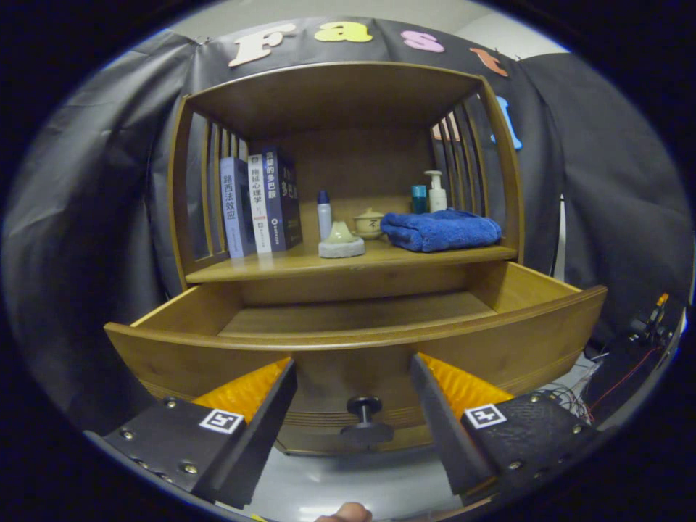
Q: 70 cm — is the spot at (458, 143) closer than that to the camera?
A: Yep.
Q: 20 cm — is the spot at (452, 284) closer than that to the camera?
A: Nope.
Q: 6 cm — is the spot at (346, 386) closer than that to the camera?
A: Nope.
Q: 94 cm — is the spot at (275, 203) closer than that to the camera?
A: Yep.
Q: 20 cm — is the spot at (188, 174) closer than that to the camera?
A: Nope.
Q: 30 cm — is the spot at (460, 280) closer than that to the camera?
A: Nope.
